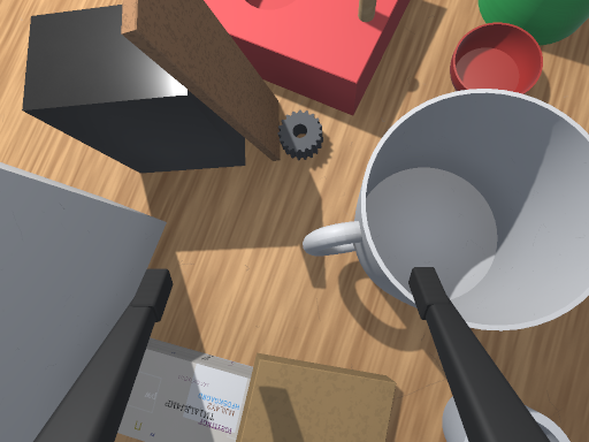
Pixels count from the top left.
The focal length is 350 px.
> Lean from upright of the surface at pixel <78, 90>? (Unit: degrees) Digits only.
90
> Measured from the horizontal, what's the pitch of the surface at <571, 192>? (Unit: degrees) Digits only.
90
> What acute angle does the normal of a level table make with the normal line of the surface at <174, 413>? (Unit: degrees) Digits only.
0
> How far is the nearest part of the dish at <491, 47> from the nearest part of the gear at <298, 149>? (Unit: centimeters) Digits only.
9
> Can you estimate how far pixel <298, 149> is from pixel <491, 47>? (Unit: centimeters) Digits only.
15
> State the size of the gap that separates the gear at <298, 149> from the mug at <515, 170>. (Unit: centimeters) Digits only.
5
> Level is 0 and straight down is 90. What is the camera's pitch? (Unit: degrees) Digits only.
79
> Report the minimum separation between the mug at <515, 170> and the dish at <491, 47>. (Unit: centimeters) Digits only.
5
